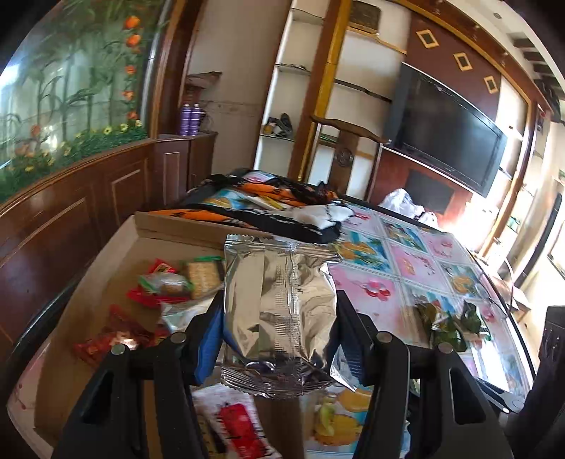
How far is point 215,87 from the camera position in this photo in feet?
4.420

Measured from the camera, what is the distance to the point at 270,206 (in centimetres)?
44.1

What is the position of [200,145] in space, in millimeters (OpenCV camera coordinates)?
(-569, -644, 1346)

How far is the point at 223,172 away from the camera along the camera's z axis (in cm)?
168.8

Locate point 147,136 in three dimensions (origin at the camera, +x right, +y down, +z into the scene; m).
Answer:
(-0.786, -0.591, 0.992)

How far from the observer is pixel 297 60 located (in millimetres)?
1136

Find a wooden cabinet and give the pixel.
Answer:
(88, 197)

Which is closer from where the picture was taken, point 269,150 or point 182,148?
point 182,148

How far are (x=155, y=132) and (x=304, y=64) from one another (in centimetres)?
108.4

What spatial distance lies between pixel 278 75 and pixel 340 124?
682 millimetres

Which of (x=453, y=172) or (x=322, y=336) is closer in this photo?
(x=322, y=336)

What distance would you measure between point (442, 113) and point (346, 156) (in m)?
0.963

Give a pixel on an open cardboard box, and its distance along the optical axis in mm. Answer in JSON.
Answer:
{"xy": [120, 254], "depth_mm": 223}

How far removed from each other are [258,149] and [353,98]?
0.785 metres

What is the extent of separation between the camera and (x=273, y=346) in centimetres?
8.7

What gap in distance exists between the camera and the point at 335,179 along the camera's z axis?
1.106 meters

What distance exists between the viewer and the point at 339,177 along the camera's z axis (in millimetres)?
1097

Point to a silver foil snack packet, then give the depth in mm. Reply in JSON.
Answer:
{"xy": [278, 300], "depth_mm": 101}

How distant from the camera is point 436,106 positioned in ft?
3.443

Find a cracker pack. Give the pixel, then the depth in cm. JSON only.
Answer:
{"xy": [203, 273], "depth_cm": 22.3}

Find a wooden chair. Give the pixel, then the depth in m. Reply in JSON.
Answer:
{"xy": [342, 155], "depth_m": 1.070}

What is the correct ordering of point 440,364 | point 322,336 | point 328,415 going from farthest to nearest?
point 328,415 > point 322,336 > point 440,364
